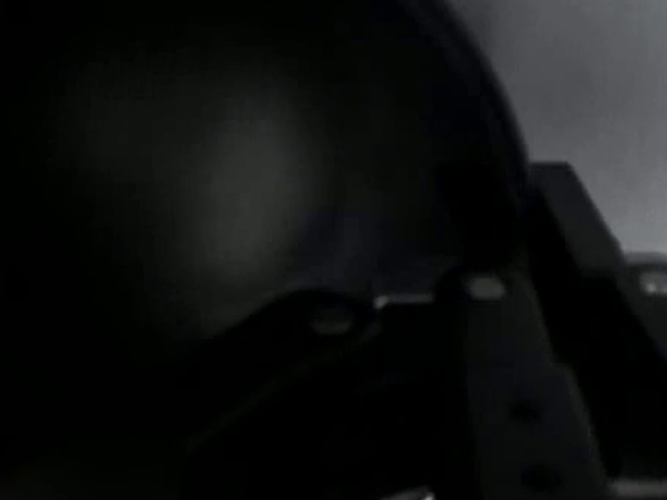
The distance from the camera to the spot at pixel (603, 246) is 0.136 meters.
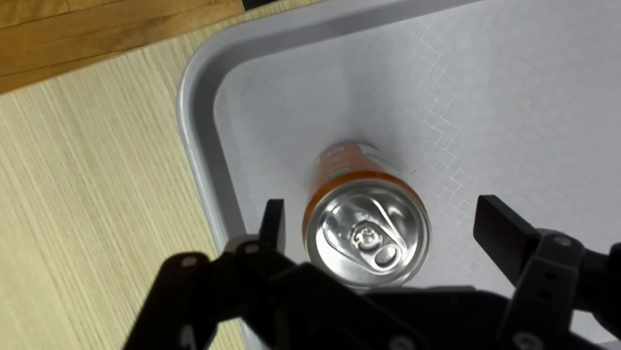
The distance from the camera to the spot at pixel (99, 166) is 0.258 meters.
